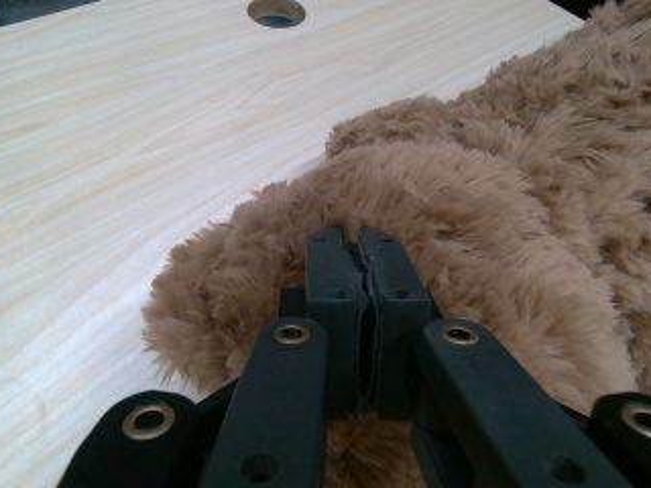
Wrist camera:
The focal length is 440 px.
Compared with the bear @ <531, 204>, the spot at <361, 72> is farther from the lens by 22.4 cm.
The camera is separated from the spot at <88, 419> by 18.2 cm.
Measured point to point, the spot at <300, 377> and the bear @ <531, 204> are 8.1 cm apart.
